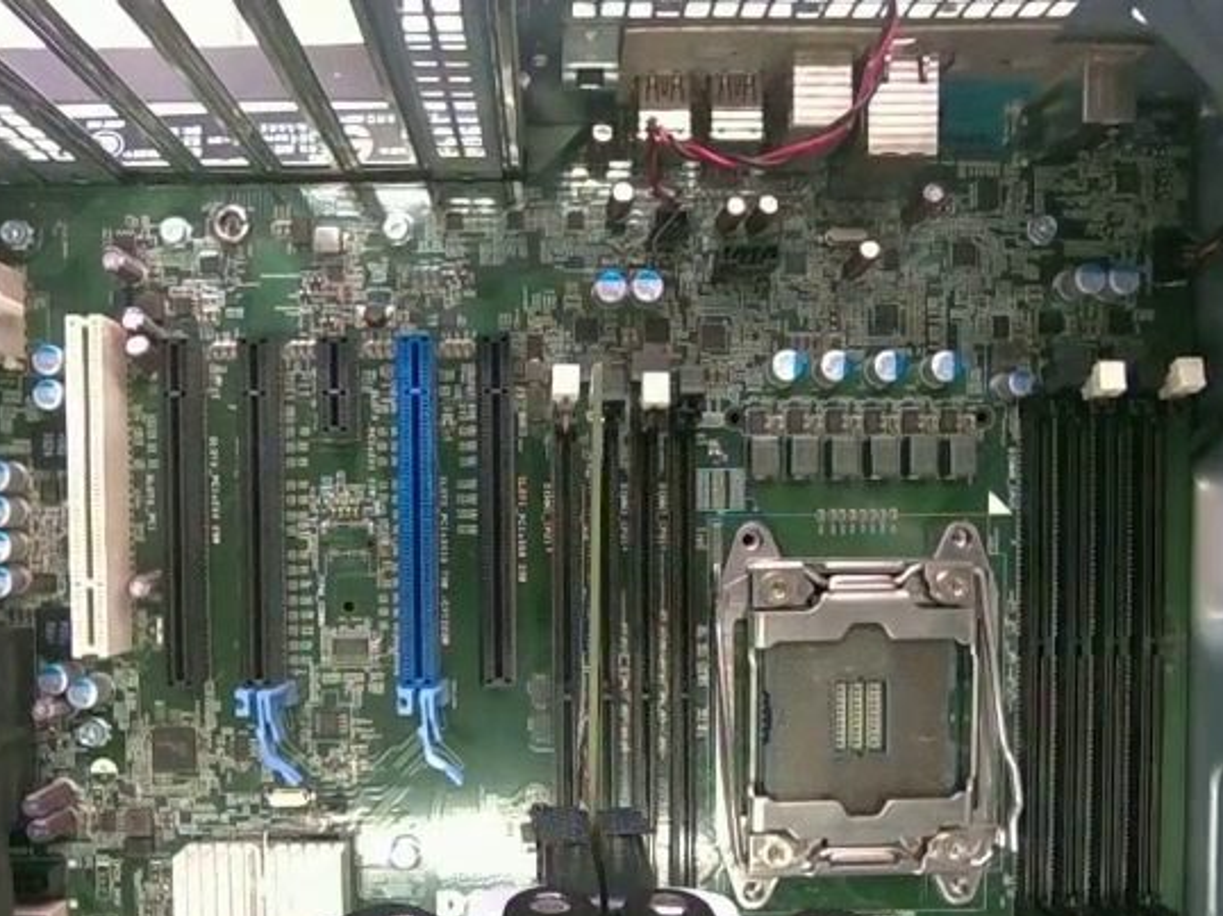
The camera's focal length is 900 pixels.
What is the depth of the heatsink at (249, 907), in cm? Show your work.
True size ≈ 4.7 cm
Edge pixels: (172, 913), (356, 901)
Size in pixels = √((356 - 172)² + (913 - 901)²) = 184 px
Distance = focal length × true size / size in pixels = 900 × 4.7 / 184 = 23.0 cm
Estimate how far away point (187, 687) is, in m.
0.23
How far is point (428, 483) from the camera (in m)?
0.23
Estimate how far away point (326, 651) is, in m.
0.24
